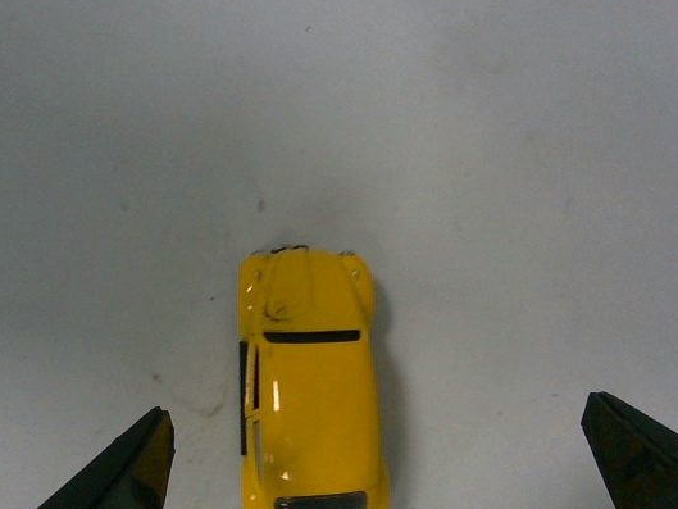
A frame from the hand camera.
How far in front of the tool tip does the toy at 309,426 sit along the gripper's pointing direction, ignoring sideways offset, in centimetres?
2.9 cm
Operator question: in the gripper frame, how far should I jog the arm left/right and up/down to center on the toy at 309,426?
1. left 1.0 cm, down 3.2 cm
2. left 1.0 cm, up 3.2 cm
1. left 1.0 cm, down 3.2 cm
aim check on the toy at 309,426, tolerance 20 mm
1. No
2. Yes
1. No
